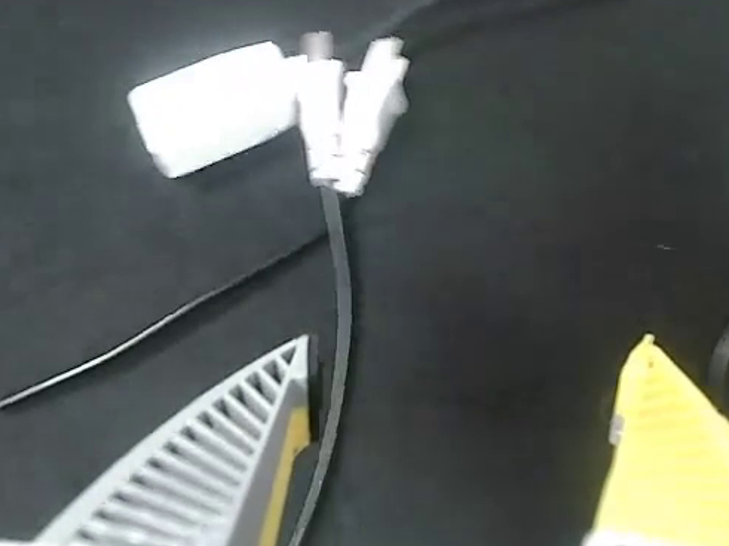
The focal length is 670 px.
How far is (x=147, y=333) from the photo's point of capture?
20.9 centimetres

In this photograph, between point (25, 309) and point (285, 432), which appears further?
point (25, 309)

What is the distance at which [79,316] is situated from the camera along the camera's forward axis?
21.3cm

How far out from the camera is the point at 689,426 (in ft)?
0.334

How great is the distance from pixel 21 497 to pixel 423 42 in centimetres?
19.3

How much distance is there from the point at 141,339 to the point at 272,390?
112 mm

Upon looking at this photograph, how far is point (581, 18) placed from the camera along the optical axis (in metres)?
0.233

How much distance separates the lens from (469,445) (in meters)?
0.192

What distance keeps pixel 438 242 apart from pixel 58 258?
0.405ft

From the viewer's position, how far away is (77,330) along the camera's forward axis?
0.211 metres

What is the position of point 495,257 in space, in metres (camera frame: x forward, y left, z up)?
(0.208, -0.040, 0.005)

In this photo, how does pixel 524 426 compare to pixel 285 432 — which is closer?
pixel 285 432

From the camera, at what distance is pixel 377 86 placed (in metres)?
0.214

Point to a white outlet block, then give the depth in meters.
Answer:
(211,110), 0.216 meters

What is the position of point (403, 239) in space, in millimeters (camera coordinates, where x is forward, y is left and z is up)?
(212, -12, 11)

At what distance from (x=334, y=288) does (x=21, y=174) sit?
118 millimetres

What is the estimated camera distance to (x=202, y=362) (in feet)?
0.673

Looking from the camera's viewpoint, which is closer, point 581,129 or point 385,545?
point 385,545
